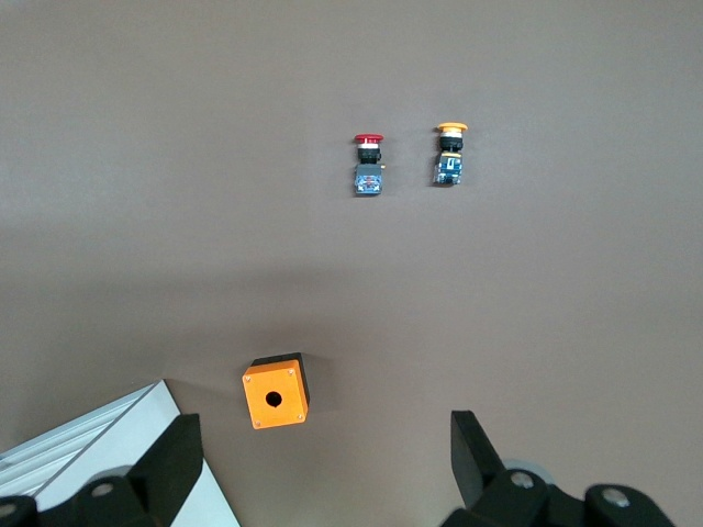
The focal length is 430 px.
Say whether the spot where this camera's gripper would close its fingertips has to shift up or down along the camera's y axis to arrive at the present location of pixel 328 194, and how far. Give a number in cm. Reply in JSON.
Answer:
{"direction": "up", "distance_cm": 15.7}

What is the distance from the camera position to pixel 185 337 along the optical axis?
618 millimetres

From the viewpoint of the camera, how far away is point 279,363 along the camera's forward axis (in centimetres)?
58.2

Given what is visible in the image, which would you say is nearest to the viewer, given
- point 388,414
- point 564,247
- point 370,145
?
point 370,145

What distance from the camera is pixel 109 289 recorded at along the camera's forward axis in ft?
2.004

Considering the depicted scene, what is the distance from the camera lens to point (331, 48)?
22.04 inches

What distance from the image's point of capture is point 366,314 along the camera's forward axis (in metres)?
0.607

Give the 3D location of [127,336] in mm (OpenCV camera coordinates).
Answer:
(-331, 105, 619)

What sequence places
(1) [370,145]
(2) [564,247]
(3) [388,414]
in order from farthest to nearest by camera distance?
(3) [388,414] > (2) [564,247] > (1) [370,145]

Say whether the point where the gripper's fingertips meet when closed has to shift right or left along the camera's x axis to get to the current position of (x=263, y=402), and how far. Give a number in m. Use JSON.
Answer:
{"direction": "left", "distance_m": 0.110}

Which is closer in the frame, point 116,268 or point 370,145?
point 370,145

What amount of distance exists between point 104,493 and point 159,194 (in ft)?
1.820

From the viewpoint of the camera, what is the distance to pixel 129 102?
576mm

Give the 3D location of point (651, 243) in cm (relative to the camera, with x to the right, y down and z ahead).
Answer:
(41.3, -3.1, 58.4)

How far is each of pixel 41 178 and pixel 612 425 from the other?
0.897 m

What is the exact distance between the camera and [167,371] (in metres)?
0.625

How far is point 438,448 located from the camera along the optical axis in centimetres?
63.2

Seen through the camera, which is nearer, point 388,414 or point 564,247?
point 564,247

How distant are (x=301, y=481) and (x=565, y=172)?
589mm

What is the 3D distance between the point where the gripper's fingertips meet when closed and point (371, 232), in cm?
44.2

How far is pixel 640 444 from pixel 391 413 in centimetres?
37.3

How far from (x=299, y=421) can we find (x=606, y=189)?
20.55 inches

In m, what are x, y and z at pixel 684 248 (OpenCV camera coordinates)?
(0.459, -0.023, 0.584)

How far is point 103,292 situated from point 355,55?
486 millimetres

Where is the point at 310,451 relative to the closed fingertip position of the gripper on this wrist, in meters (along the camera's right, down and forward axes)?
(-0.055, 0.221, 0.473)

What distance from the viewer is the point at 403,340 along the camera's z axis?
611 millimetres

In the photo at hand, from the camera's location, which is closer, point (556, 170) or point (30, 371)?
point (556, 170)
